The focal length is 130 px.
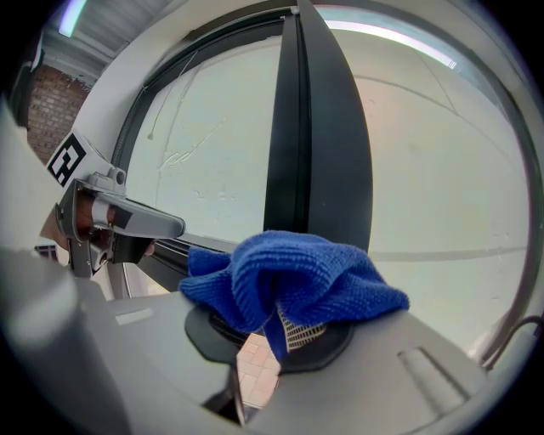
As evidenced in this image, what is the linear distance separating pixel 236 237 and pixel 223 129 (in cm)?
25.6

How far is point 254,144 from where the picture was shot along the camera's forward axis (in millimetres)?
243

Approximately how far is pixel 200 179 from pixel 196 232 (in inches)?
4.93

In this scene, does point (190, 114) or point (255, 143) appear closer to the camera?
point (255, 143)

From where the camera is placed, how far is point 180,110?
0.322 metres

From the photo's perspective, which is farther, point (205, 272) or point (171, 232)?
point (171, 232)

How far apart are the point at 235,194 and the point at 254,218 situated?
2.53 inches

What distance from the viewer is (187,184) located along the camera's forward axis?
0.289 m

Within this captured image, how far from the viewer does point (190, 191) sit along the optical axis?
28.4 centimetres

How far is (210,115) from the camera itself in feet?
0.917

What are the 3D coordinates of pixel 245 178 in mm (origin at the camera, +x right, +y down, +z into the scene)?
(-52, -72, 246)

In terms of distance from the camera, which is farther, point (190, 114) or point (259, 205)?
point (190, 114)

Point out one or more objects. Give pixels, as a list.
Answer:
- cloth (290, 285)
- upright bar (319, 144)

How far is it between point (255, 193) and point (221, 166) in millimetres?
105

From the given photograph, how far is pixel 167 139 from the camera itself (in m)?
0.329

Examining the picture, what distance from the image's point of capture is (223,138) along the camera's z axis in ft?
0.864

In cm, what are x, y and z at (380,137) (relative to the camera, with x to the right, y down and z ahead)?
(20.5, -14.7, 17.7)

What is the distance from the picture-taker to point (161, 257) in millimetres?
215
